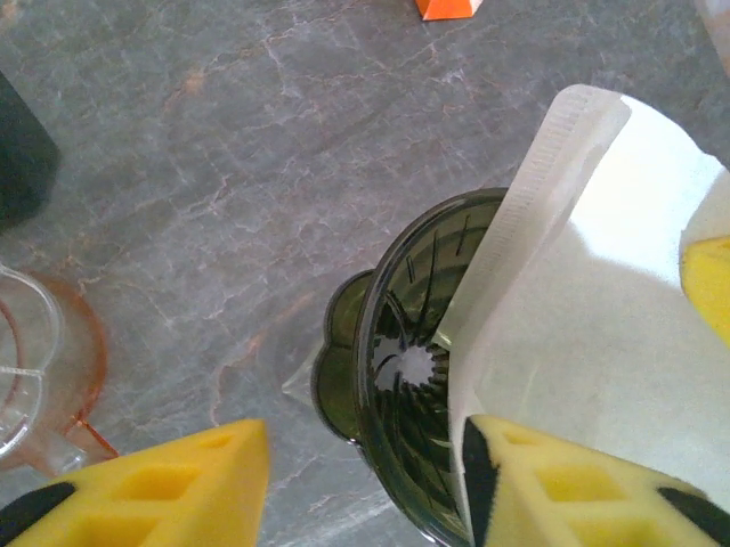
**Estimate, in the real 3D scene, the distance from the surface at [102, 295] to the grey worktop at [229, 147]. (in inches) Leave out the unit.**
4.9

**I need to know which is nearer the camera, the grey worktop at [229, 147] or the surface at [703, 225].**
surface at [703, 225]

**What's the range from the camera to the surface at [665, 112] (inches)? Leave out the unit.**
17.8

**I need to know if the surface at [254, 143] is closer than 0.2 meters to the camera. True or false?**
False.

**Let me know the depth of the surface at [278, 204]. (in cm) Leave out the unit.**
30.7

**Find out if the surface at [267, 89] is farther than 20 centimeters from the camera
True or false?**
True.

